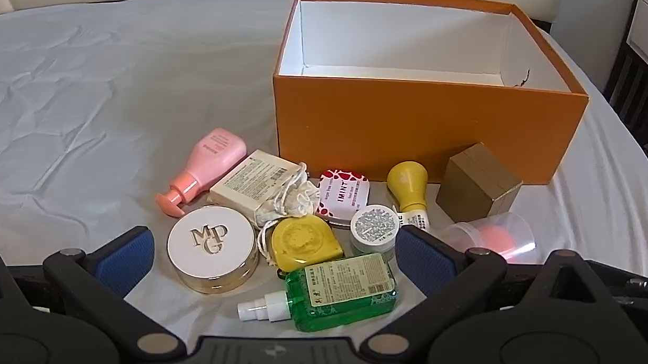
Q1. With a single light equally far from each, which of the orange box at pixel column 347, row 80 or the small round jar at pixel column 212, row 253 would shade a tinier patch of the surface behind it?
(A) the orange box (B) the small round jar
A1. (B)

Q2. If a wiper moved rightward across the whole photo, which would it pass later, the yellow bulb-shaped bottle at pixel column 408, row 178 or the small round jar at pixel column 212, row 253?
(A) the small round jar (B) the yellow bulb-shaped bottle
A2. (B)

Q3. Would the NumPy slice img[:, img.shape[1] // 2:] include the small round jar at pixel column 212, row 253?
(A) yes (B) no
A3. (B)

